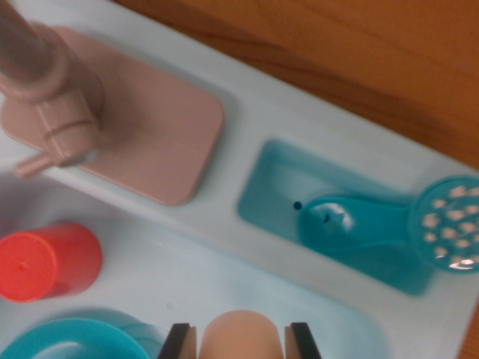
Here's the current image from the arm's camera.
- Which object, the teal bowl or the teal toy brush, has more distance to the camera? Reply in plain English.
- Comparing the teal bowl with the teal toy brush, the object at greater depth is the teal bowl.
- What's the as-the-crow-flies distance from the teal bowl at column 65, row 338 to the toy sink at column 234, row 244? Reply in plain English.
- Taking depth into account, the teal bowl at column 65, row 338 and the toy sink at column 234, row 244 are 11.6 centimetres apart.
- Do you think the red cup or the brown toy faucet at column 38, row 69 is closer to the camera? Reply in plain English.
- Looking at the red cup and the brown toy faucet at column 38, row 69, the camera sits closer to the brown toy faucet.
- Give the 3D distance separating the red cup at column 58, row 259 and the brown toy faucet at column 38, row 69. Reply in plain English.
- The actual distance between the red cup at column 58, row 259 and the brown toy faucet at column 38, row 69 is close to 9.7 centimetres.
